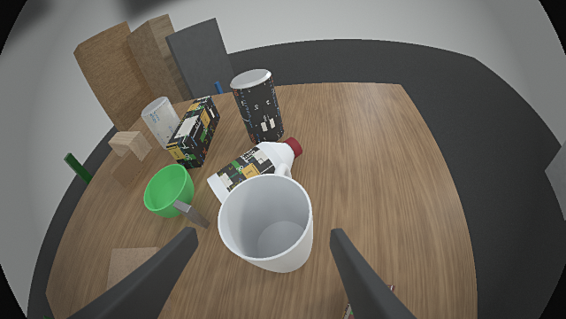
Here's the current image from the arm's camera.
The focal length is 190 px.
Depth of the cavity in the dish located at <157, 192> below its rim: 28 millimeters
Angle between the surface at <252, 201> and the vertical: 2 deg
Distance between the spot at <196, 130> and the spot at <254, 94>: 142 millimeters
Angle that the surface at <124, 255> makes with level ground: 0 deg
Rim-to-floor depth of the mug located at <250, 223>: 88 millimeters
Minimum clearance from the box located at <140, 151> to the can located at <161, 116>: 47 millimeters
